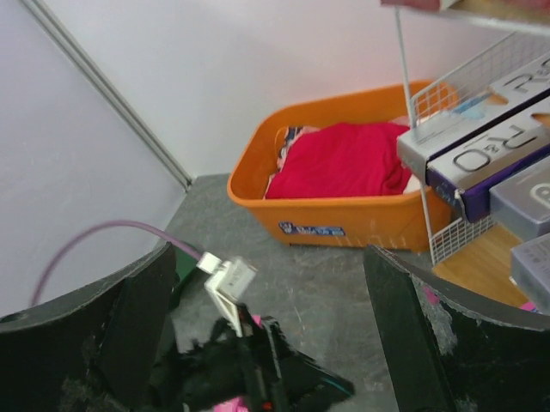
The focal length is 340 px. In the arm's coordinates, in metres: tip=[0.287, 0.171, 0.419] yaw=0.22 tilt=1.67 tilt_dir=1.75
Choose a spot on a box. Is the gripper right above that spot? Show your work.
Box: at (520, 89)
Going straight down, the gripper lands at: (340, 346)
Gap right in the picture ≈ 0.201 m
Gap up in the picture ≈ 0.198 m
Picture right, in the arm's axes = (cos(yaw), sin(yaw)) = (cos(0.22), sin(0.22)) = (0.976, 0.218)
Picture up, in the arm's axes = (-sin(yaw), cos(yaw)) = (-0.218, 0.976)
Move = gap right × picture right + gap up × picture up = 0.201 × (0.976, 0.218) + 0.198 × (-0.218, 0.976) = (0.153, 0.237) m
Target = tip + move = (0.287, 0.171) + (0.153, 0.237) = (0.440, 0.408) m
Distance to move = √(0.153² + 0.237²) = 0.282 m
Lined up (within 0.02 m)? 0.282 ≥ 0.02, so no
